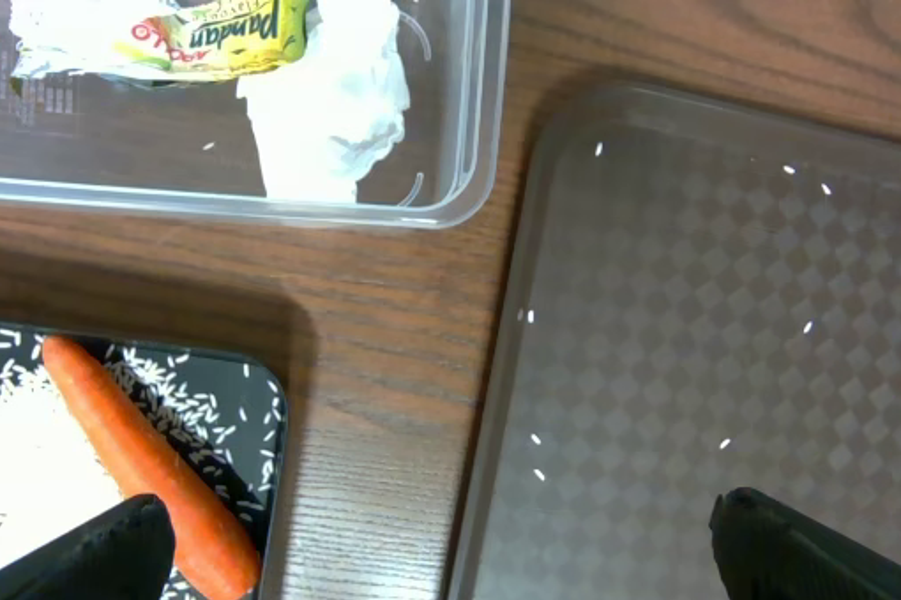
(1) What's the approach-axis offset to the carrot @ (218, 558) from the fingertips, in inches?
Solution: about 4.1 inches
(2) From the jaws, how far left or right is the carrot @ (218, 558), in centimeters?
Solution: left by 9.7 centimeters
